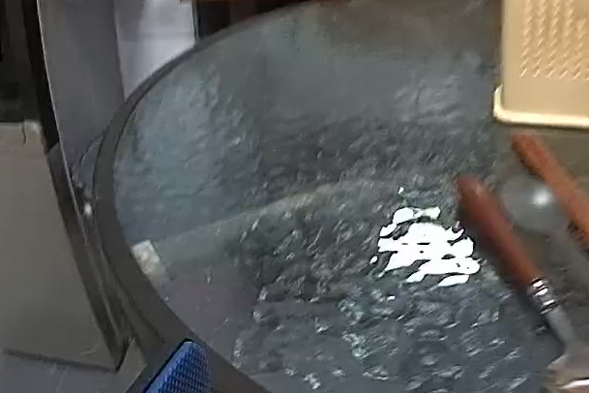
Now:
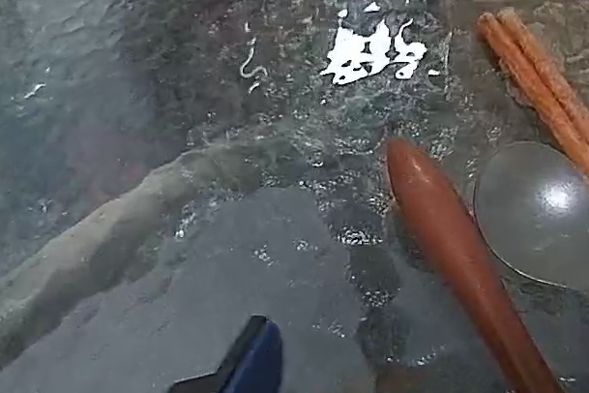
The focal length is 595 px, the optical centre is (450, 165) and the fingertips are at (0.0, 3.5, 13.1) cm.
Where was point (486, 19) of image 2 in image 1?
[516, 136]
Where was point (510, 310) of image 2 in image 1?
[513, 236]
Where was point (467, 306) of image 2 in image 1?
[490, 238]
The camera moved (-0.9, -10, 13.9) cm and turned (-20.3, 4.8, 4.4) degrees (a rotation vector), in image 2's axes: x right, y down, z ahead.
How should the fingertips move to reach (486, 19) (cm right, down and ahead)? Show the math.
Same point in image 1: (516, 136)
Lens distortion: small
With the camera's turn undone = (516, 136) rotated by (20.3, -4.8, -4.4) degrees = (458, -91)
Disparity in y = -91 - 19 = -110 px
Pixels from centre = -91 - 165 = -256 px
Depth = (focal length * move down - pixels from centre * move ahead) / disparity = (595 * (-10) - (-256) * 13.9) / (-110) = (-5950 - (-3558.4)) / (-110) = -2391.6 / (-110) = 21.7 cm
Right of the camera = (x - centre x) * depth / focal length = (486 - 450) * 21.7 / 595 = 1.3 cm
Down from the camera = (y - centre y) * depth / focal length = (19 - 165) * 21.7 / 595 = -5.3 cm
From the fingertips = (right, down, depth) - fingertips = (1.3, -5.3, 21.7) - (0.0, 3.5, 13.1) = (1.3, -8.8, 8.6) cm
Would closing now pinch that exact spot? no
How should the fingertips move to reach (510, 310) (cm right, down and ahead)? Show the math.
Same point in image 1: (513, 236)
Lens distortion: small
With the camera's turn undone = (513, 236) rotated by (20.3, -4.8, -4.4) degrees = (460, 19)
Disparity in y = 19 - 310 = -291 px
Pixels from centre = 19 - 165 = -146 px
Depth = (focal length * move down - pixels from centre * move ahead) / disparity = (595 * (-10) - (-146) * 13.9) / (-291) = (-5950 - (-2029.4)) / (-291) = -3920.6 / (-291) = 13.5 cm
Right of the camera = (x - centre x) * depth / focal length = (510 - 450) * 13.5 / 595 = 1.4 cm
Down from the camera = (y - centre y) * depth / focal length = (310 - 165) * 13.5 / 595 = 3.3 cm
From the fingertips = (right, down, depth) - fingertips = (1.4, 3.3, 13.5) - (0.0, 3.5, 13.1) = (1.4, -0.2, 0.4) cm
Would closing now pinch that exact spot? yes
